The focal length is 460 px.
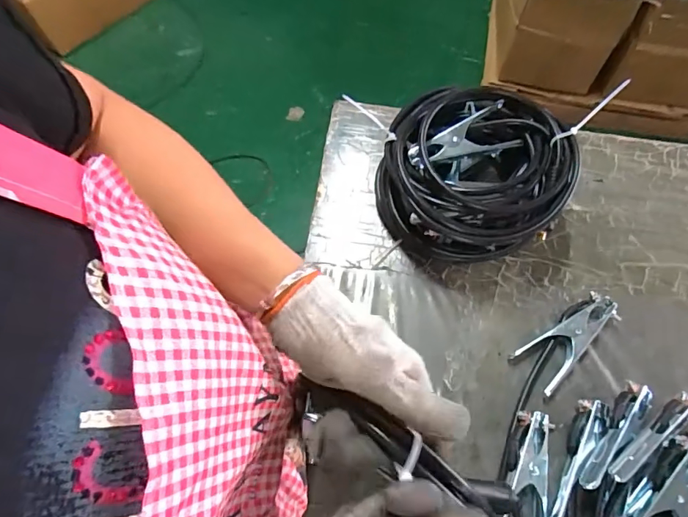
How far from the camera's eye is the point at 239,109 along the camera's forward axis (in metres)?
1.636

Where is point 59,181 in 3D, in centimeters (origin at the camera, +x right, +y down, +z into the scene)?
(-11.3, -3.0, 20.3)

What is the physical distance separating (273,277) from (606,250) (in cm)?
43.4

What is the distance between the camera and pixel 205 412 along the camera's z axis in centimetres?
22.7

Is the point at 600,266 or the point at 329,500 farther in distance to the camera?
the point at 600,266

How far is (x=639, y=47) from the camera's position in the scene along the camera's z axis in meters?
1.189

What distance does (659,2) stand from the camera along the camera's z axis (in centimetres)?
106.7

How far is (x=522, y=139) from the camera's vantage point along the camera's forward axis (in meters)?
0.514

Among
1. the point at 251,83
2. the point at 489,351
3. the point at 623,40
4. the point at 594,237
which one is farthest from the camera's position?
the point at 251,83

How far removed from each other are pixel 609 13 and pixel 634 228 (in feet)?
2.925

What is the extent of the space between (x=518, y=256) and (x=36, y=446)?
49.4cm

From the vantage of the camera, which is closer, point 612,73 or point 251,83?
point 612,73

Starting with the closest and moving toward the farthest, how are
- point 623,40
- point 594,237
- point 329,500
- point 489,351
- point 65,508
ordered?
1. point 65,508
2. point 329,500
3. point 489,351
4. point 594,237
5. point 623,40

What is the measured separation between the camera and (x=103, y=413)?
0.191 m

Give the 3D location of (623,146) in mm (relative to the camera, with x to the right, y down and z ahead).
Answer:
(383, -153, 596)

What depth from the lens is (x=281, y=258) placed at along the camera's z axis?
0.316 meters

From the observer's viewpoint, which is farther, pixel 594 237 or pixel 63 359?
pixel 594 237

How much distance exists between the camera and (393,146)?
0.533 metres

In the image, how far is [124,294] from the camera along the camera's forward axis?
8.10 inches

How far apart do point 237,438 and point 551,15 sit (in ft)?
4.415

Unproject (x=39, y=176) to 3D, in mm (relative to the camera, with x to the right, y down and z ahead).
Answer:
(-116, -31, 196)

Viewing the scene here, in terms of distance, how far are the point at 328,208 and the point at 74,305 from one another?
1.354ft

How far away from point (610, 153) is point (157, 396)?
2.027ft
